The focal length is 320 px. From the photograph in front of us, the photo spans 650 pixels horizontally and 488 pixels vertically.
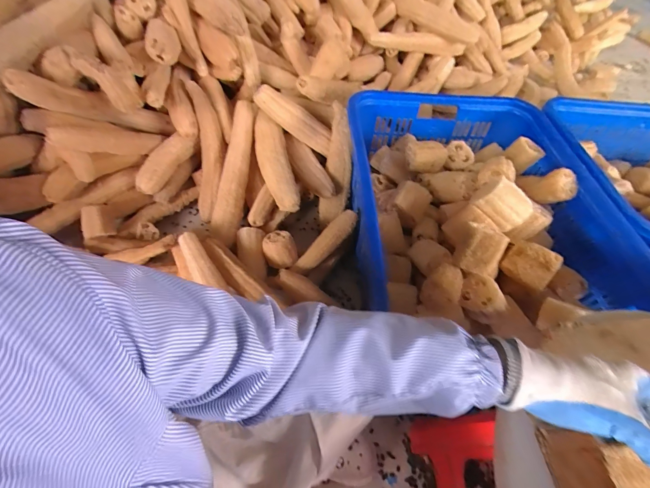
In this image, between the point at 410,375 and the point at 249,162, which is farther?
the point at 249,162

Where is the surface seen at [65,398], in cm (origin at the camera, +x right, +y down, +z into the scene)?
(-13.8, 8.2, 17.1)

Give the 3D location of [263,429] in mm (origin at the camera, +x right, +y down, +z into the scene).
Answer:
(-66, 197, 341)

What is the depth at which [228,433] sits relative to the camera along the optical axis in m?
0.362

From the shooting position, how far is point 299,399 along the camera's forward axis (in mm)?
275

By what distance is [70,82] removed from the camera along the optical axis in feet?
2.860

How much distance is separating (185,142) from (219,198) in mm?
256

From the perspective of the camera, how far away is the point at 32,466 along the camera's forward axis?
6.48 inches

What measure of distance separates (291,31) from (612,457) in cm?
129.2

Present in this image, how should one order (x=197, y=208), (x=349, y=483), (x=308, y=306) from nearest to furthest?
(x=308, y=306), (x=349, y=483), (x=197, y=208)

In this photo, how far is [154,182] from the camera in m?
1.014

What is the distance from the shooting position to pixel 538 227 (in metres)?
0.765

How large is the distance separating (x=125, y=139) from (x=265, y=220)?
0.505m

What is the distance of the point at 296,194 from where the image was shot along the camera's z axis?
0.919 m

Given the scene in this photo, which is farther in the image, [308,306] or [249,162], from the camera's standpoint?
[249,162]

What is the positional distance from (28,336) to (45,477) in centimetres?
7.8

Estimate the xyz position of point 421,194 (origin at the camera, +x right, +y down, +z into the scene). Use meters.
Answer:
(0.253, -0.129, 0.839)

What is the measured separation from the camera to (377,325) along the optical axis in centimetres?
29.8

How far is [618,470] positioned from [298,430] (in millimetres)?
295

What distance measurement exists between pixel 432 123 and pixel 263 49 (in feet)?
2.377

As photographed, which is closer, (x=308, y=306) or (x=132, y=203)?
(x=308, y=306)

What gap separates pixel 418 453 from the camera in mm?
747

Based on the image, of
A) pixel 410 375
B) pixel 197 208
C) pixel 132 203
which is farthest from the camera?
pixel 197 208
